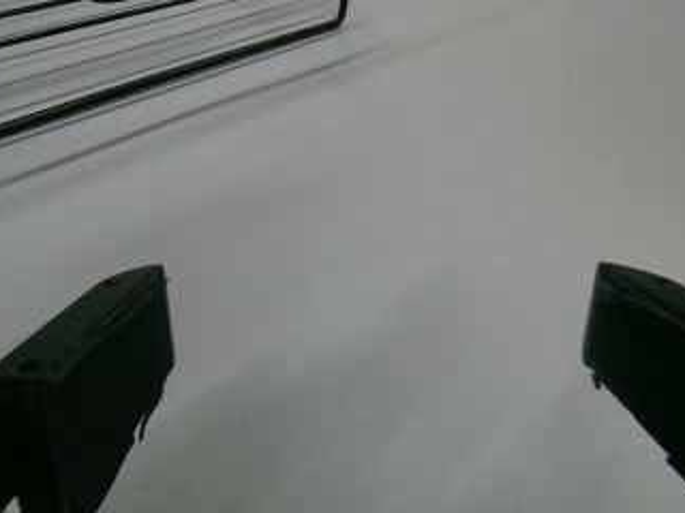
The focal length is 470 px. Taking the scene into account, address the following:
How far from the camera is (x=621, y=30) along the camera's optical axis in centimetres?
28.2

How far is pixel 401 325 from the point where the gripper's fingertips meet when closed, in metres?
0.038

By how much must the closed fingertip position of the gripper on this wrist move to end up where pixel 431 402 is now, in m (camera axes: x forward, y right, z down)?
(0.019, 0.019, 0.034)

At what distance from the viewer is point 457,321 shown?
0.150 meters

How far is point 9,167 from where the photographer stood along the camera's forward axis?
167mm

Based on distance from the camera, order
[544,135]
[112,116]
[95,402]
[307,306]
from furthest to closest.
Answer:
[544,135] → [112,116] → [307,306] → [95,402]

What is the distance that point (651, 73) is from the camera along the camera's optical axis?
0.839ft

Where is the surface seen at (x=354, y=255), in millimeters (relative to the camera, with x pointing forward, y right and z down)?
(160, 4, 0)

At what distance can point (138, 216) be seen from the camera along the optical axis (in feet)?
0.525

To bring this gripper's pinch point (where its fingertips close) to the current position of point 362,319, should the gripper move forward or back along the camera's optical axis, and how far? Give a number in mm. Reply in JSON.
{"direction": "forward", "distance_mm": 33}

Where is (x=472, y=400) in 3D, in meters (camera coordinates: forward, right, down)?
(0.135, 0.037, 0.042)

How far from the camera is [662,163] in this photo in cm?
20.9

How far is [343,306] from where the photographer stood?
0.486 ft

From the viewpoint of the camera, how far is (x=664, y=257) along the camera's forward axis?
0.176 meters

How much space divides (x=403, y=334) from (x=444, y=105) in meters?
0.122

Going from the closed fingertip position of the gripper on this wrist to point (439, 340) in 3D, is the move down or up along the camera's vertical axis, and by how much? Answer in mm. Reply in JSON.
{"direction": "down", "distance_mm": 19}

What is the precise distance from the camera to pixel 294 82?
21.5 centimetres

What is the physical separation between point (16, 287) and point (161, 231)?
0.152ft

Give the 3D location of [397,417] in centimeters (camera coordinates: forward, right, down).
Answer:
(12.9, 1.5, 4.5)

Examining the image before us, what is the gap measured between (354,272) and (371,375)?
0.118ft

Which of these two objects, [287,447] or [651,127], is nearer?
[287,447]

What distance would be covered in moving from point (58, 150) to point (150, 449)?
122mm

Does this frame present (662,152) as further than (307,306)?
Yes

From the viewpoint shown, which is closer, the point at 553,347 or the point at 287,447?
the point at 287,447

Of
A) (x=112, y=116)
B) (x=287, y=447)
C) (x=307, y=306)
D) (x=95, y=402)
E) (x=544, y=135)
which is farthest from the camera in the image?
(x=544, y=135)

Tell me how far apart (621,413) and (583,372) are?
0.57 inches

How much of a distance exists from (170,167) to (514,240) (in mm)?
132
